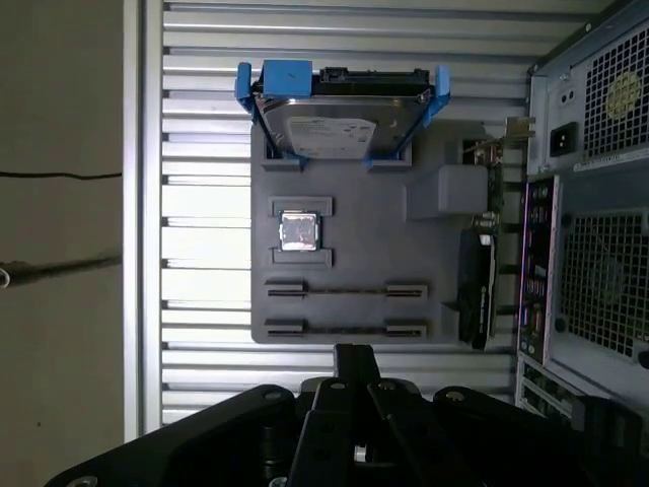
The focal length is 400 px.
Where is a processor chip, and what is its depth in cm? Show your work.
Pixel: (299, 231)
Edge pixels: (279, 231), (318, 231)
Size in the image = 318 - 279 = 39 px
Real size ~ 3.5 cm
Distance from the camera = focal length * real size / size in the image = 400 * 3.5 / 39 = 35.9 cm
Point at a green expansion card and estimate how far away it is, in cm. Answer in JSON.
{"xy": [477, 285], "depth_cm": 30.5}
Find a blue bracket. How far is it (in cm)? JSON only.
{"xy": [288, 78], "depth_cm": 21.5}
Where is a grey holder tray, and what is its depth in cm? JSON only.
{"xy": [355, 255], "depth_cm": 37.0}
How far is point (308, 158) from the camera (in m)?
0.364
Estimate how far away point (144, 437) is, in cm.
8.7
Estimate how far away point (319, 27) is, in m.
0.369
